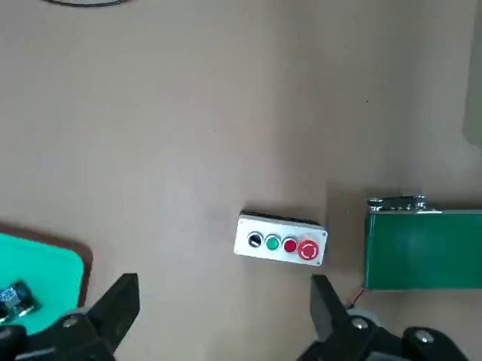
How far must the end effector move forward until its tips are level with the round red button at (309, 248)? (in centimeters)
36.8

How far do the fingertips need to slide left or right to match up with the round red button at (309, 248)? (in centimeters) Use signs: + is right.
12.4

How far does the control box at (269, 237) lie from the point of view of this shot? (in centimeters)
54.4

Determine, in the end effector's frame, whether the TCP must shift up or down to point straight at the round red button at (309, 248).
down

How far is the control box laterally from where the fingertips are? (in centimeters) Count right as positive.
5.3

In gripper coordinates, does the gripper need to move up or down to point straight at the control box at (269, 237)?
down

